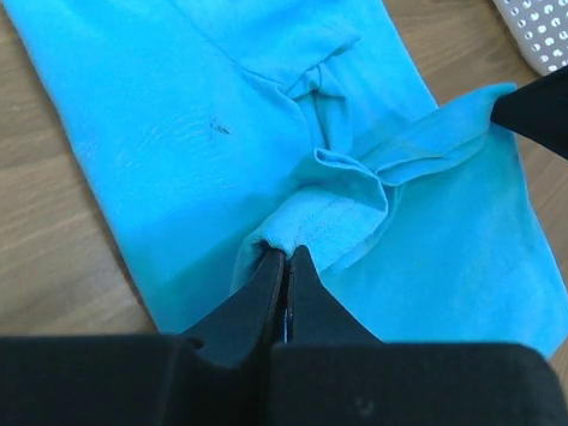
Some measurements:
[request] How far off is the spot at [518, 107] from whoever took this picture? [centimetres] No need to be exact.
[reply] The spot at [518, 107] sits about 23 centimetres away.
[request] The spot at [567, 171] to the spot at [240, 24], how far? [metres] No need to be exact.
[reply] It comes to 0.29 metres.
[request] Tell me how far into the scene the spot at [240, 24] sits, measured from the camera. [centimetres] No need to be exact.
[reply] Maybe 22 centimetres.
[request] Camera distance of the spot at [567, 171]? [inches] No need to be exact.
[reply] 14 inches from the camera.
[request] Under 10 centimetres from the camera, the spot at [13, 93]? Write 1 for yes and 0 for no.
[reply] 0
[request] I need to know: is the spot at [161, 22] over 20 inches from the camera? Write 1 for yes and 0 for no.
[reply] 0
